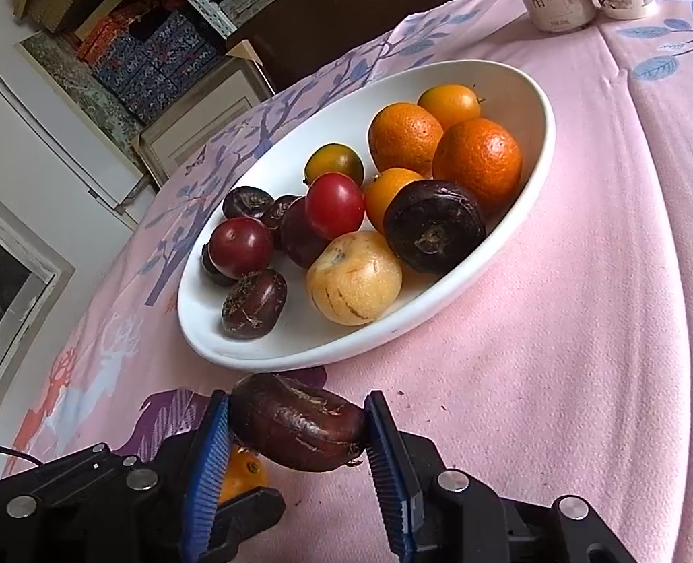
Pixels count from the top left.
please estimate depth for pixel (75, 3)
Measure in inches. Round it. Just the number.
41
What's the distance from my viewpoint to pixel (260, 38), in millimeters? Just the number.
1102
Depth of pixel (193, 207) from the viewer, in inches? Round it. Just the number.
20
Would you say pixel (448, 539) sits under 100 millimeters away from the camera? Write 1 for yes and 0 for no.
1
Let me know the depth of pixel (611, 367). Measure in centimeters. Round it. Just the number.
12
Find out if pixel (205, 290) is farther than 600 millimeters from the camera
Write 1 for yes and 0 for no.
0
